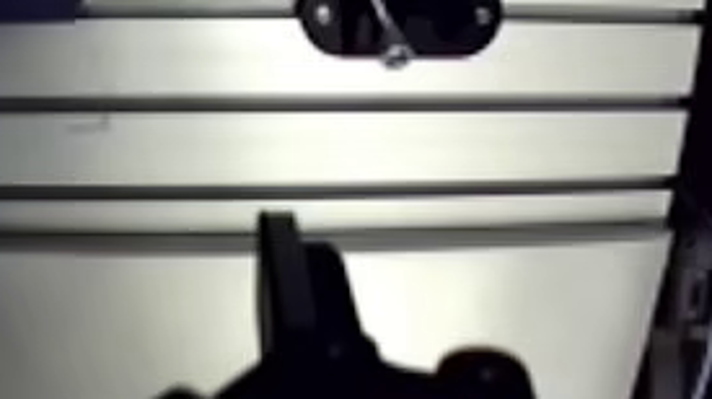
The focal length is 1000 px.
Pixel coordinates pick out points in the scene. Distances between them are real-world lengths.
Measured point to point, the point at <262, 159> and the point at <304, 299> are 0.38 m apart.
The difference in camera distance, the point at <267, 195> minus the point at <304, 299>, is 0.39 m.
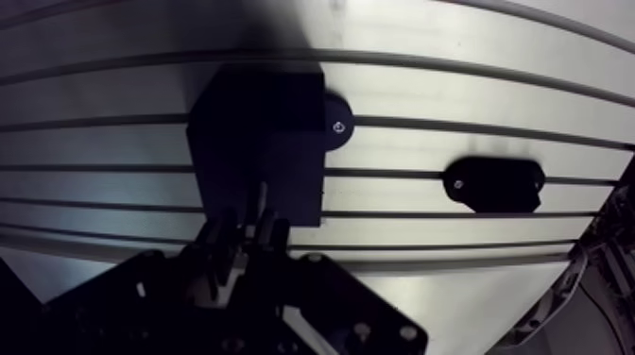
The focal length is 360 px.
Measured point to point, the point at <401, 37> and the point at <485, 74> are 0.07 m apart.
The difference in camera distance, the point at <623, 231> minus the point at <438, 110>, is 1.18 m.
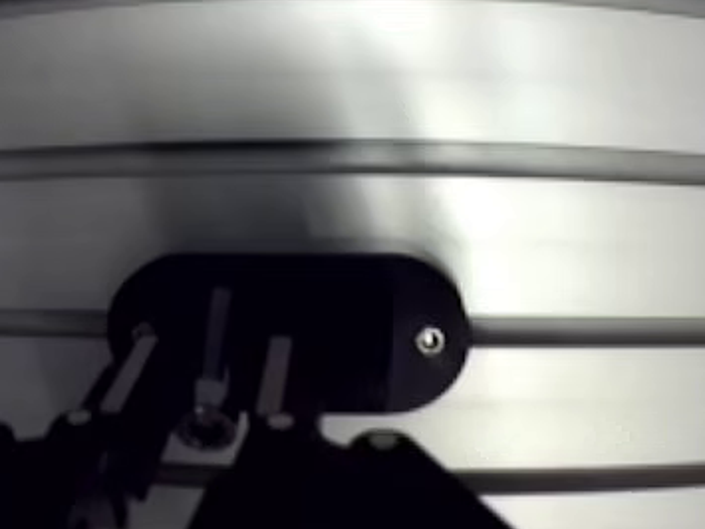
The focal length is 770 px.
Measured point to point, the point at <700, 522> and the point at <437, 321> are 0.12 m apart.
